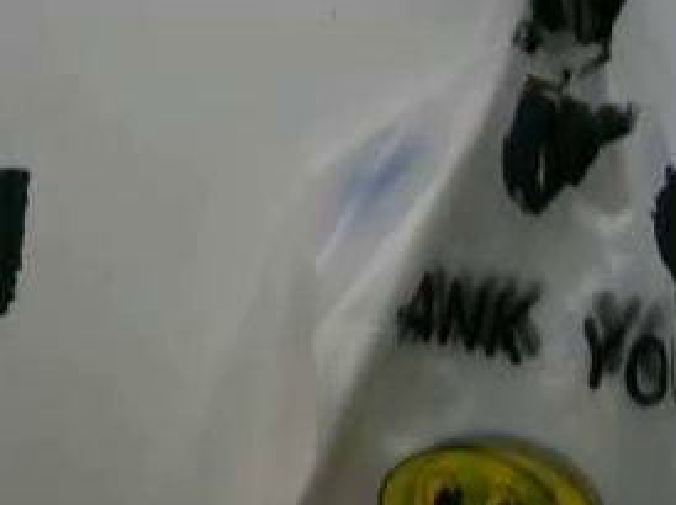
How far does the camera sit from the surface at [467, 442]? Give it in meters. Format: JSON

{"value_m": 0.457}

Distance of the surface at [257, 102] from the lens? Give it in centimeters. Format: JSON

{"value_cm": 39.8}

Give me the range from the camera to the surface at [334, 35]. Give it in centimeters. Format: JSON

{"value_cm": 40.7}

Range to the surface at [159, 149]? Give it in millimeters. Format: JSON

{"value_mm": 385}

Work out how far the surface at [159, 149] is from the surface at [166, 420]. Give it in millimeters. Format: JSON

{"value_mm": 104}

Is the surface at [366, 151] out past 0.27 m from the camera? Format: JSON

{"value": true}

